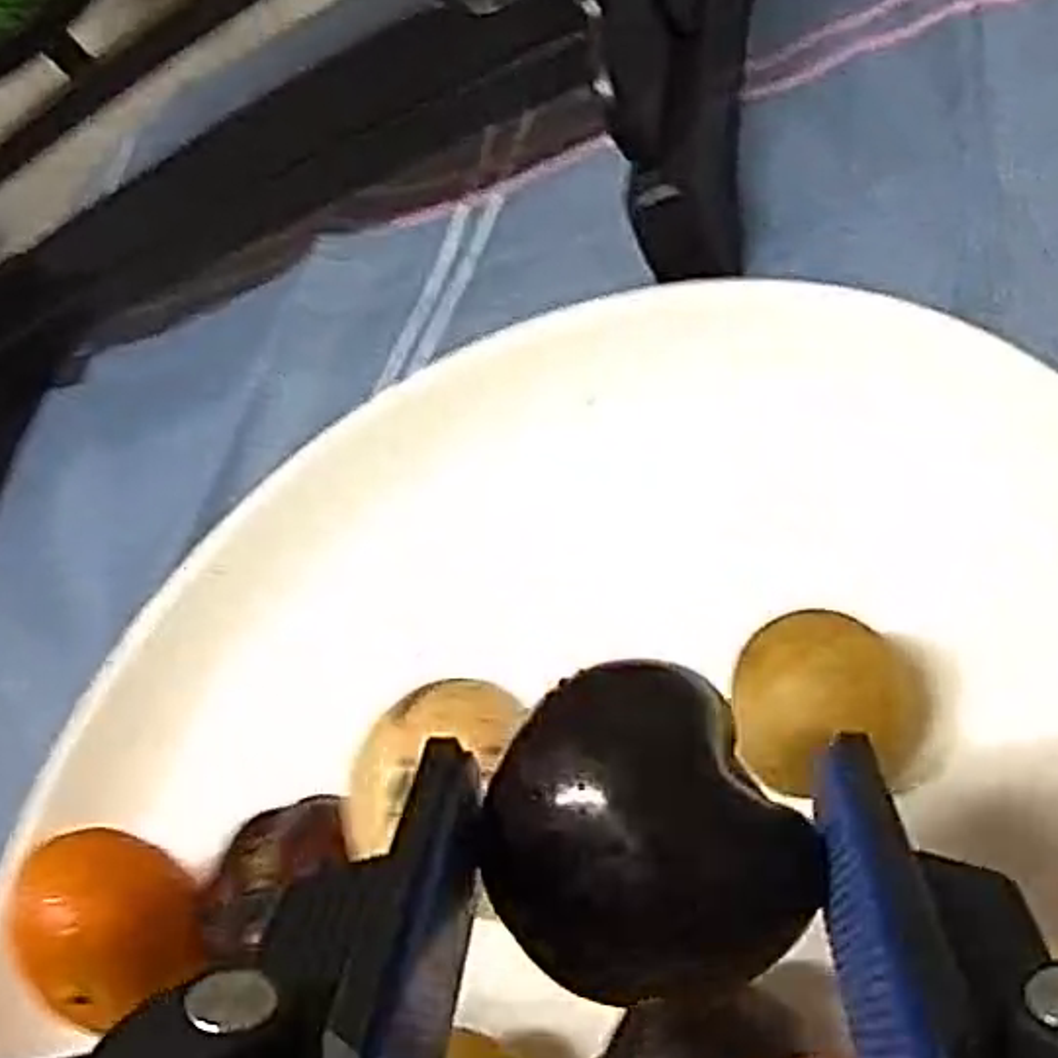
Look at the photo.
relative to the camera, is the glossy dark fruit at (642, 871) farther or closer than the white oval plate at (642, 474)?
A. farther
B. closer
Answer: B
Does the glossy dark fruit at (642, 871) measure narrower than 4 cm?
A. Yes
B. No
Answer: A
is the white oval plate at (642, 474) down or up from the glossy dark fruit at (642, 871) in the photo? pick one
A. down
B. up
Answer: B
